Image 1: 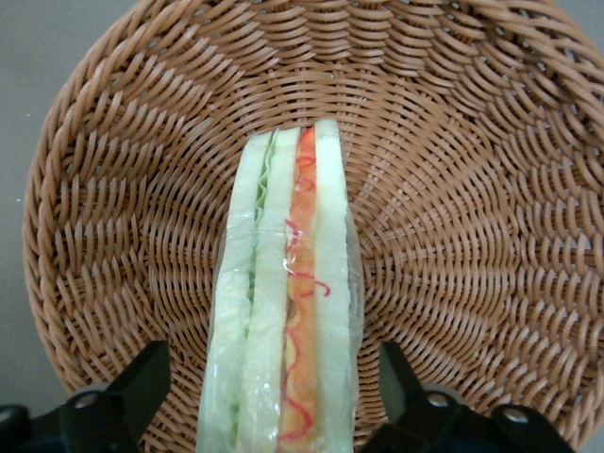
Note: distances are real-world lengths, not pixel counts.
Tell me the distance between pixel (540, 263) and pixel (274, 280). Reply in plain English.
Somewhere around 5.9 inches.
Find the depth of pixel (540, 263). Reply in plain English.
7.6 inches or so.
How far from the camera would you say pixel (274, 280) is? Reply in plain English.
Its depth is about 5.3 inches.
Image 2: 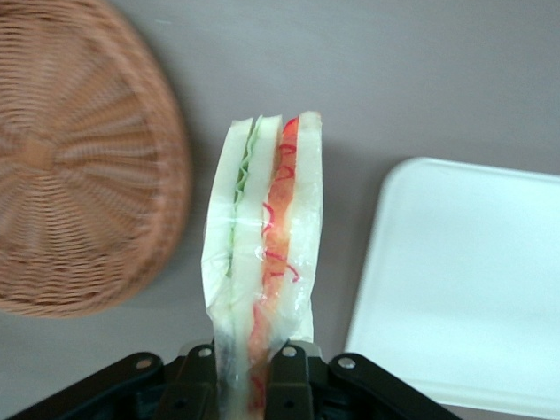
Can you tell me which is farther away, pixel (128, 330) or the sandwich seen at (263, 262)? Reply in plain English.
Pixel (128, 330) is farther.
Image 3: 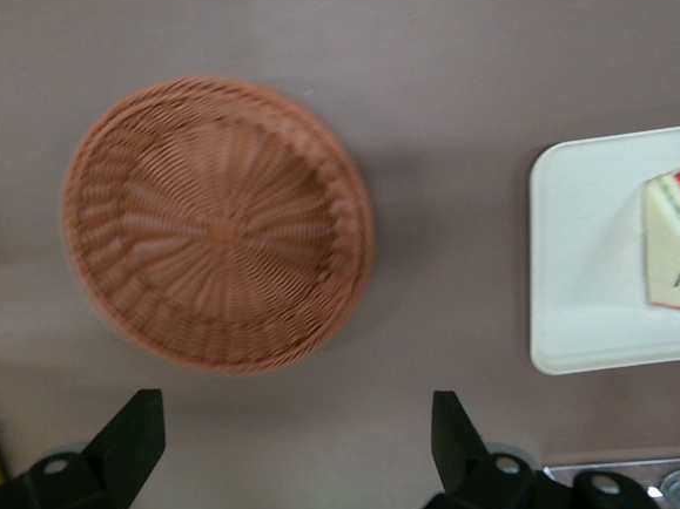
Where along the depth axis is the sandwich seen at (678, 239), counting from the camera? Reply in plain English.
About 18.9 inches.
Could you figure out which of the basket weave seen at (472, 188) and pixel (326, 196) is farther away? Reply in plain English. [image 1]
The basket weave seen at (472, 188) is the farther one.
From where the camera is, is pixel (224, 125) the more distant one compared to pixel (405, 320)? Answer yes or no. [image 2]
no
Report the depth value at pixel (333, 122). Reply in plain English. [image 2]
Around 11.9 inches.
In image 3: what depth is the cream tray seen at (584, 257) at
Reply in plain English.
Somewhere near 19.2 inches.
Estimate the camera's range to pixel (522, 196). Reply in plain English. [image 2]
About 12.2 inches.
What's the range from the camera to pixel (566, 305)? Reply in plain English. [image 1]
Roughly 7.2 inches from the viewpoint.
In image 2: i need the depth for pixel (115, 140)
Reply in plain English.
The depth is 11.8 inches.
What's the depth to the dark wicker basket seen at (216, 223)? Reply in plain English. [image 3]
Looks like 18.2 inches.
